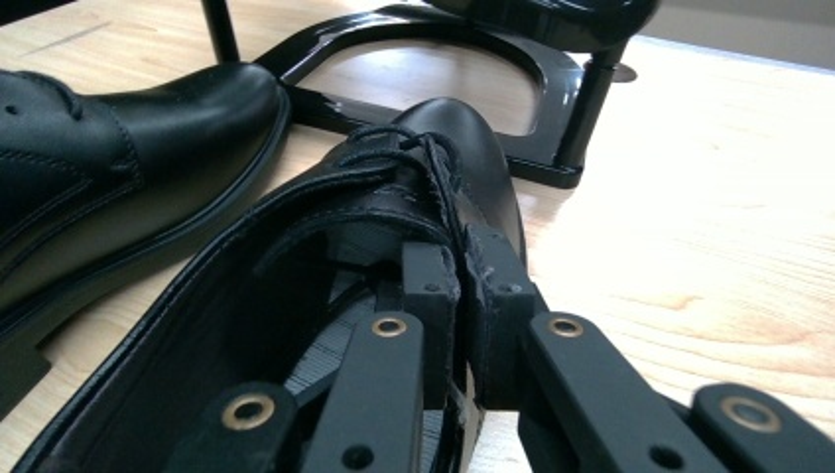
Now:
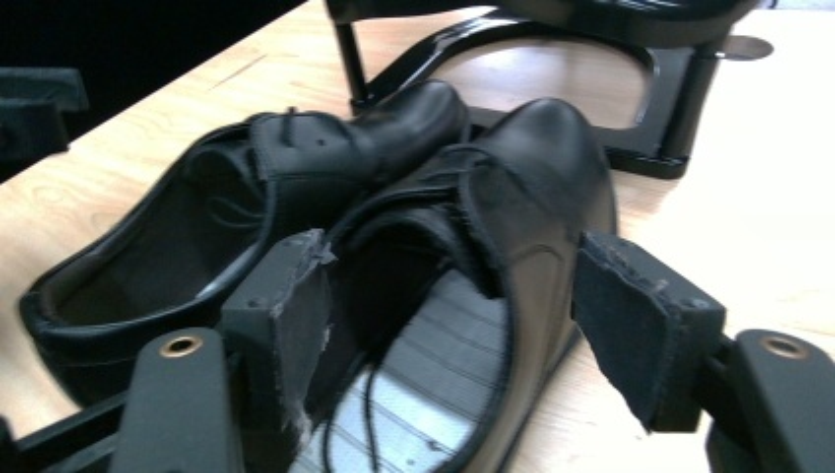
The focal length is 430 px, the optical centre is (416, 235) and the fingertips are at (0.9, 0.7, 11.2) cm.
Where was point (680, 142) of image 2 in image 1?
[575, 152]
